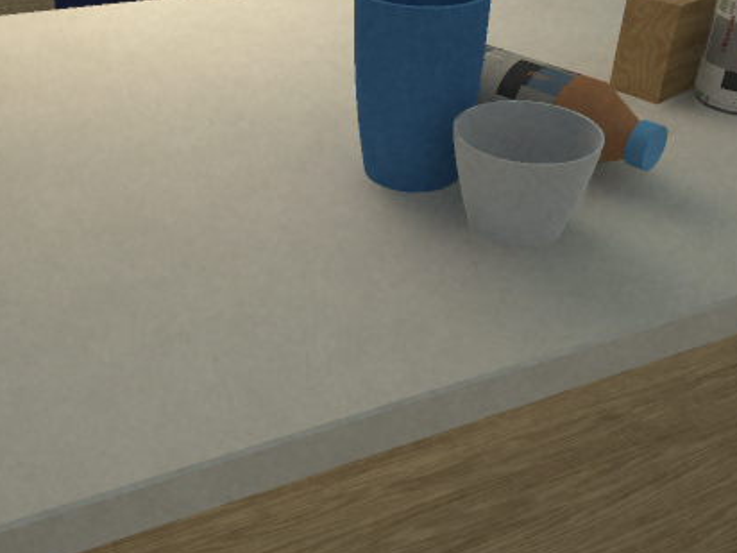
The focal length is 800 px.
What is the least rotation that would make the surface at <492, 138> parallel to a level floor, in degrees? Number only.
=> 78
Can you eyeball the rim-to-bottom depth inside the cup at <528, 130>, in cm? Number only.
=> 5.8
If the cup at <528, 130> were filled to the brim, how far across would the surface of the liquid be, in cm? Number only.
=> 8.1
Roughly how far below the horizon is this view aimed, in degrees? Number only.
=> 36
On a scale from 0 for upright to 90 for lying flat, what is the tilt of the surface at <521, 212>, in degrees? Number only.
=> 14
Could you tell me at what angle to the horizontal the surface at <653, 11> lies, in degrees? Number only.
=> 90
